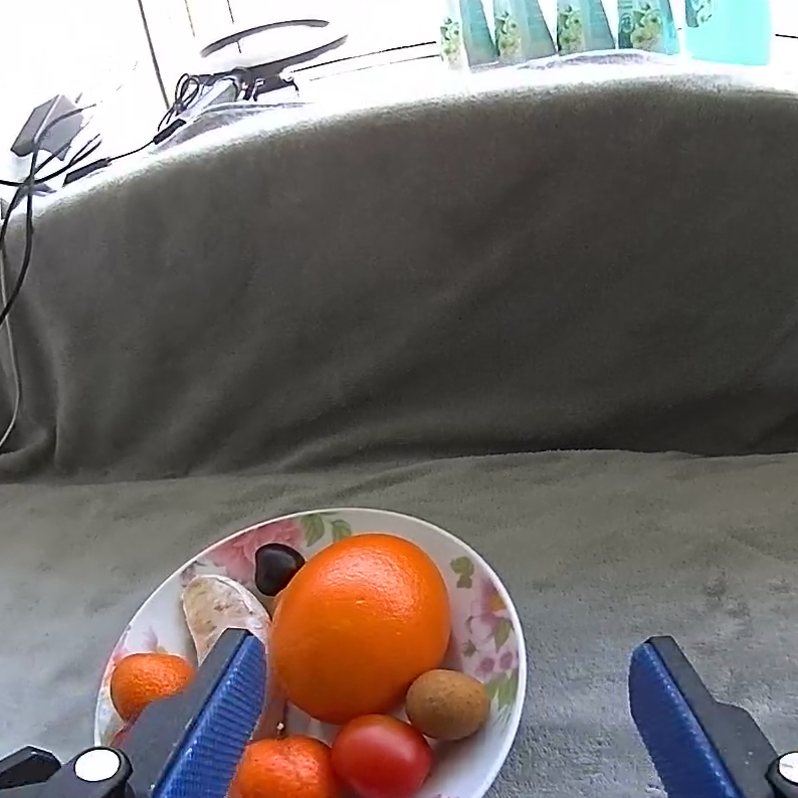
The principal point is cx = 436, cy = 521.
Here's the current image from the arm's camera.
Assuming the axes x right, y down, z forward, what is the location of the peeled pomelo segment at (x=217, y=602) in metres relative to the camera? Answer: -0.099, 0.053, 0.257
